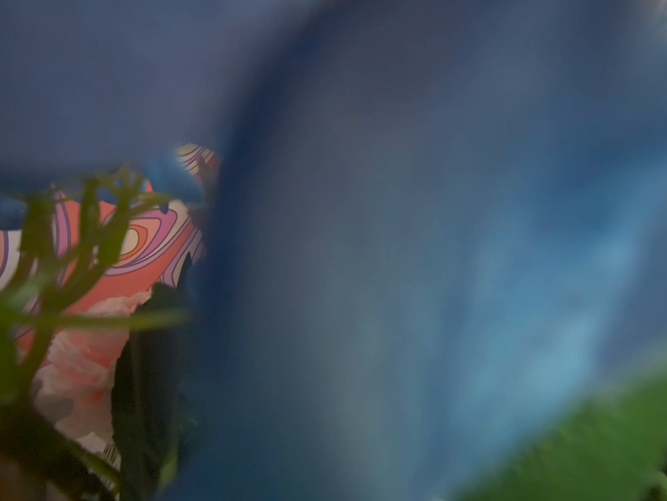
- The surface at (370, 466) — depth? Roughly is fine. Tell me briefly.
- The surface at (370, 466) is at a depth of 7cm.
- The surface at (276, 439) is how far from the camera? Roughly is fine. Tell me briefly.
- The estimated depth of the surface at (276, 439) from the camera is 7cm.
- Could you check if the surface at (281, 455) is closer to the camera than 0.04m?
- No
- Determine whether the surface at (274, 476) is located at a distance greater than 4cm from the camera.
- Yes
